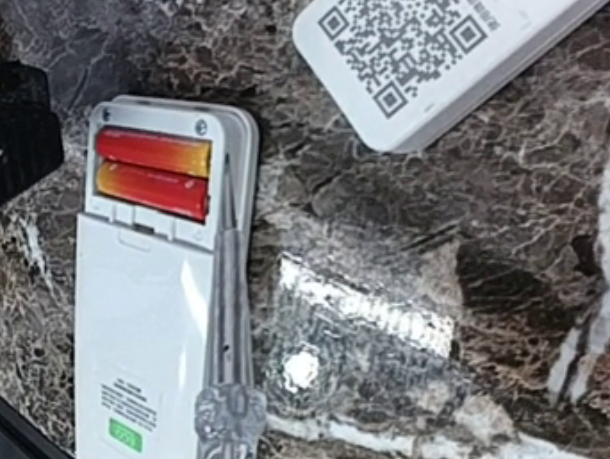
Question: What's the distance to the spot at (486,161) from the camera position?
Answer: about 12.7 centimetres

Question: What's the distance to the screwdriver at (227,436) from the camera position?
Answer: about 9.2 centimetres

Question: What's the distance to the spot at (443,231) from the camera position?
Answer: about 13.4 centimetres

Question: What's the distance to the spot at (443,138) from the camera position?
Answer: about 13.1 centimetres

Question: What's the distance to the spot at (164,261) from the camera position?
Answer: about 15.8 centimetres

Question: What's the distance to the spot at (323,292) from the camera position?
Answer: about 15.2 centimetres

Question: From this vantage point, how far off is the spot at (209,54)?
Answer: about 16.1 centimetres

